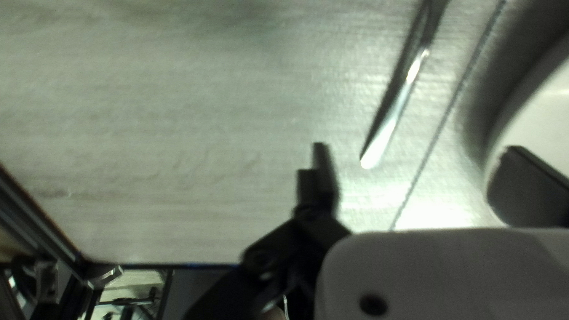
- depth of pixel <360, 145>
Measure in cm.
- around 19.9 centimetres
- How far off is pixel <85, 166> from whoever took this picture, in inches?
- around 8.3 inches
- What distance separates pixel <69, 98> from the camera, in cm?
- around 17.0 centimetres
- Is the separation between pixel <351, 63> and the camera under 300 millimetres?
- yes
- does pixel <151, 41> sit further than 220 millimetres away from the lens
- no
